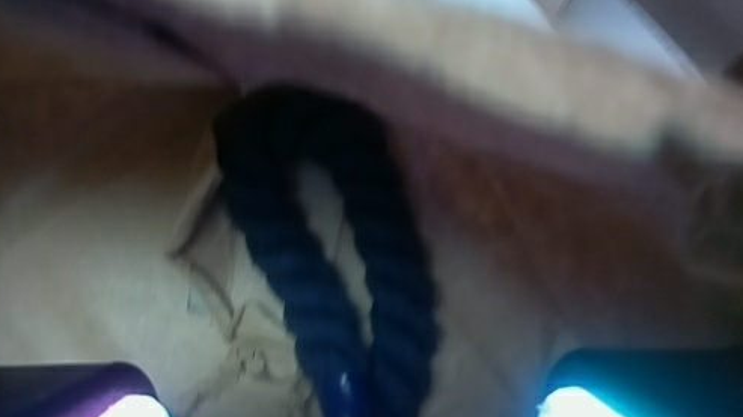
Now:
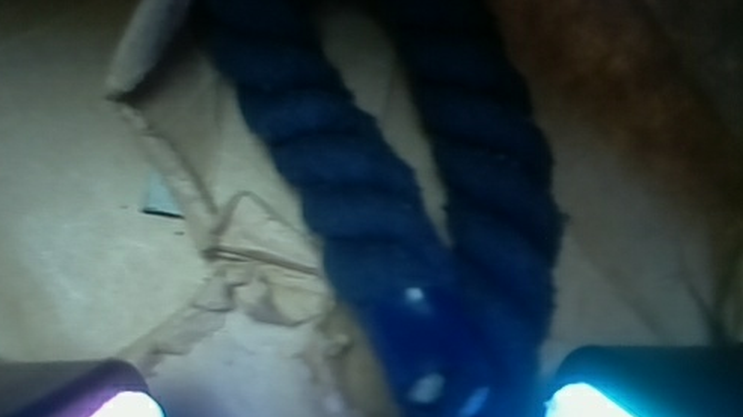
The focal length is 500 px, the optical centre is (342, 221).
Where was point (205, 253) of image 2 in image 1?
[227, 339]
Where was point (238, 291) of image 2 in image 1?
[247, 361]
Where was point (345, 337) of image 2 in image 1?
[308, 393]
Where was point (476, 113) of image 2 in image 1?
[390, 258]
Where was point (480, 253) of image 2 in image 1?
[387, 347]
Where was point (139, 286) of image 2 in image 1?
[187, 358]
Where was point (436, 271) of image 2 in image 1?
[357, 361]
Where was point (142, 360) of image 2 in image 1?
[190, 403]
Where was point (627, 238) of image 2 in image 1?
[494, 328]
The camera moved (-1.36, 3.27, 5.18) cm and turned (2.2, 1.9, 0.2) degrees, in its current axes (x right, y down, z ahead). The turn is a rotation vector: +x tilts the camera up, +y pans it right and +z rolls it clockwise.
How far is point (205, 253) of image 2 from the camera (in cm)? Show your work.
In image 1: (227, 339)
Lens distortion: small
Corrected for the turn = (227, 339) rotated by (-2.2, -1.9, -0.2) degrees = (209, 361)
Parallax in y = 361 − 253 = 108 px
Pixels from centre = 361 − 221 = 140 px
Depth = (focal length × move down − pixels from centre × move ahead) / parallax = (500 × 3.27 − 140 × 5.18) / 108 = (1635 − 725.2) / 108 = 909.8 / 108 = 8.4 cm
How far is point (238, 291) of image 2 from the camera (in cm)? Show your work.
In image 1: (247, 361)
Lens distortion: small
Corrected for the turn = (247, 361) rotated by (-2.2, -1.9, -0.2) degrees = (229, 383)
Parallax in y = 383 − 291 = 92 px
Pixels from centre = 383 − 221 = 162 px
Depth = (focal length × move down − pixels from centre × move ahead) / parallax = (500 × 3.27 − 162 × 5.18) / 92 = (1635 − 839.16) / 92 = 795.84 / 92 = 8.7 cm
